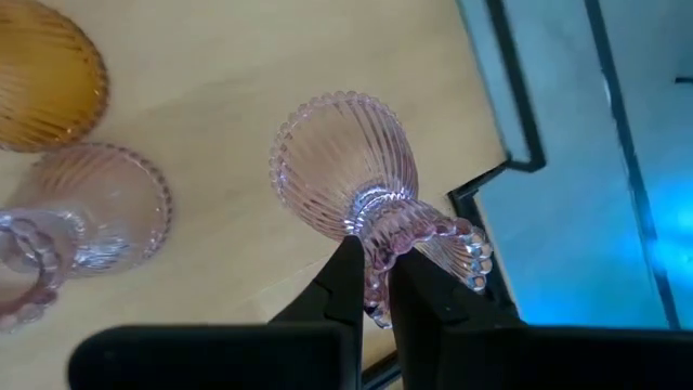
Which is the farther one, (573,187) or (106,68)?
(573,187)

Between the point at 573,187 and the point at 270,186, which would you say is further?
the point at 573,187

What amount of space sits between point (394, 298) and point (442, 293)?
2.2 centimetres

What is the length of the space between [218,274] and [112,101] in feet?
0.35

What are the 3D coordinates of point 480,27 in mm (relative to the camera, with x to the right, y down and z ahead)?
(84, -103, 218)

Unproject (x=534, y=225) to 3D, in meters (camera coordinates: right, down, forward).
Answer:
(0.784, 0.135, 1.449)

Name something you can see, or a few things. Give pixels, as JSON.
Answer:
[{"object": "pink candle stick holder", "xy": [352, 178]}]

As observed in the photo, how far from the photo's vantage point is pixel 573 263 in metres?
1.55

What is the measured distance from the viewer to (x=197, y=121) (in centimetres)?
18.8

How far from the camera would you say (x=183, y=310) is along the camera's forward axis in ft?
0.66

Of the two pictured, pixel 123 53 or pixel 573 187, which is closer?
pixel 123 53

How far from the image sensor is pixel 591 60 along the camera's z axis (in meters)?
1.40

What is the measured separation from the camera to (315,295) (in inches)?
2.69

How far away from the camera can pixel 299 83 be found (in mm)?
199

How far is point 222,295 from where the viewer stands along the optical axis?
207 millimetres

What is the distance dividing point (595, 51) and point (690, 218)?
1.02 m

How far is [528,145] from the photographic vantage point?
20.8cm

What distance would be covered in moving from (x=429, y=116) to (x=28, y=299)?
0.675ft
